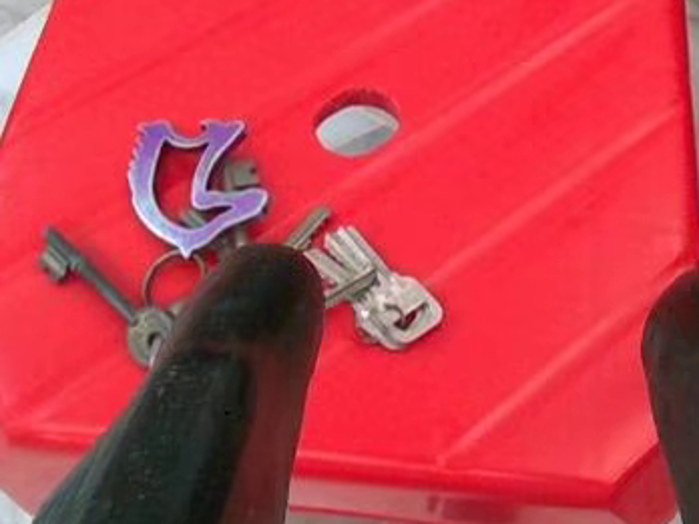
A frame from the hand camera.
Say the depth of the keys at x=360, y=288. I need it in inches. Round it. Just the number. 11
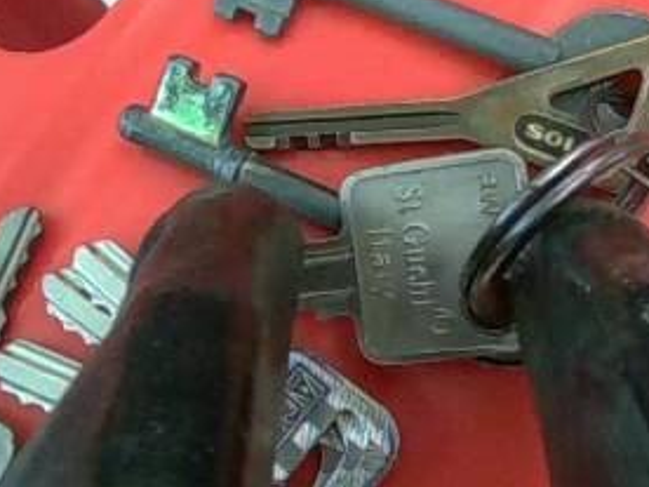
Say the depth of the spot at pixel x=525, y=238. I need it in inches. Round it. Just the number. 4
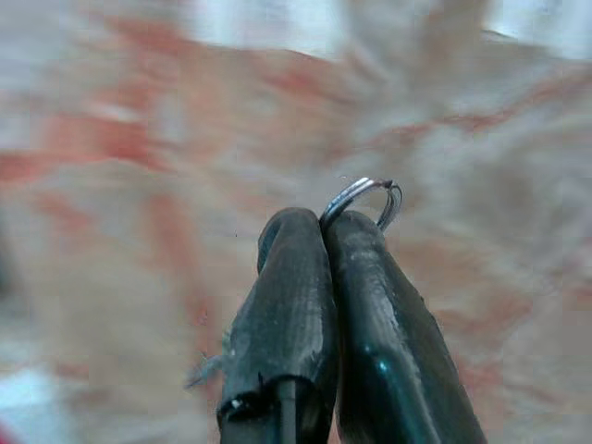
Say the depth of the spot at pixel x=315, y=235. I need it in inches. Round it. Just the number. 3
